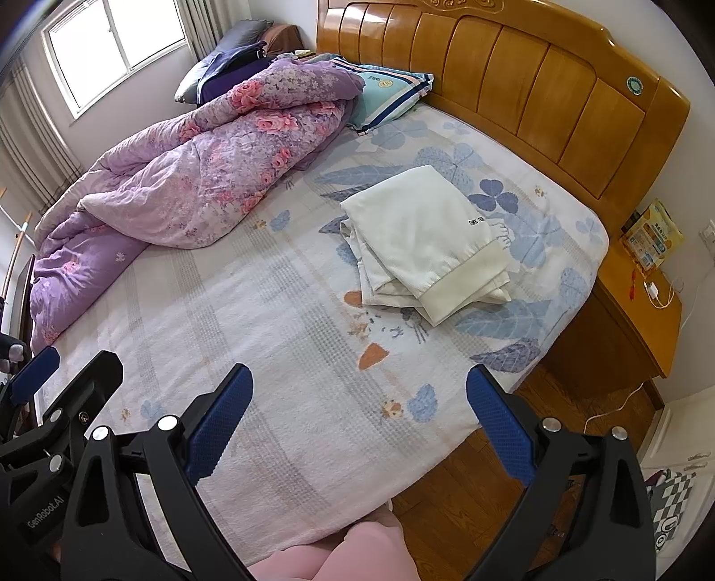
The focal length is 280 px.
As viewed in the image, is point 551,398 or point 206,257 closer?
point 206,257

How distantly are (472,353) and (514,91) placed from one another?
0.832 meters

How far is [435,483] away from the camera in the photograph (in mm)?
806

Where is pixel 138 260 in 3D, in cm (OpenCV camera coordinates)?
(-71.9, -11.2, 69.1)

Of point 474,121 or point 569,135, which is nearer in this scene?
point 569,135

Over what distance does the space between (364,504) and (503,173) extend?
95.0cm

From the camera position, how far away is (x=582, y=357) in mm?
778

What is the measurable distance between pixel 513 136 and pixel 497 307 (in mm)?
640

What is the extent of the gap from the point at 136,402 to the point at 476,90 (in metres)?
1.415

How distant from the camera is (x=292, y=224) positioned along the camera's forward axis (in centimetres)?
69.8

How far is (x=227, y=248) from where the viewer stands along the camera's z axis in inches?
26.94

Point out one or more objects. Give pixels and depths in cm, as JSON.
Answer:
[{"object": "bed", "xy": [277, 322], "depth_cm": 57.5}, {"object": "cream garment", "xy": [420, 233], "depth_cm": 54.2}]

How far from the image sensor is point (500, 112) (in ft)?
2.300

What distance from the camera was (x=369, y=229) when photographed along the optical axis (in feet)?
1.836

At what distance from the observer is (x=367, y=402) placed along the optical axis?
49.0 cm

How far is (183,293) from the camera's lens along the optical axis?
0.628 m

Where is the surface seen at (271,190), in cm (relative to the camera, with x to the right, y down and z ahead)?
(-26.1, -31.7, 76.7)

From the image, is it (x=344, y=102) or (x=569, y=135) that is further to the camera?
(x=344, y=102)
